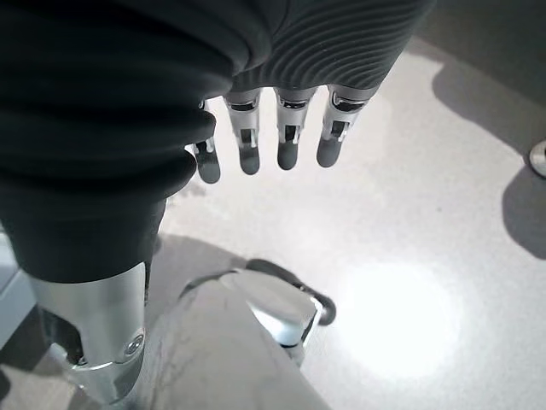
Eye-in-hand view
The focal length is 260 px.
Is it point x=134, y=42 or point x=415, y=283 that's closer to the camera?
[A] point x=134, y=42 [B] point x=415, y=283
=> A
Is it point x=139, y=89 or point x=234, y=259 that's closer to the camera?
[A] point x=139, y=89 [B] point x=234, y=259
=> A
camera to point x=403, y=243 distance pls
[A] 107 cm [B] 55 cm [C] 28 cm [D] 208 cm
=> B
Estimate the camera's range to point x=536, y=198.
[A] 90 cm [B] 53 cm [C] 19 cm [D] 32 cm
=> B
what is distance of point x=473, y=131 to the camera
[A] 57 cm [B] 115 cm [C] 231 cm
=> A
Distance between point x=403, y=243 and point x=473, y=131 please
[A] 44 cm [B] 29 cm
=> B
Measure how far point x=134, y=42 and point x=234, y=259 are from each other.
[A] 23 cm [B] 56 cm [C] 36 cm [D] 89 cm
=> B
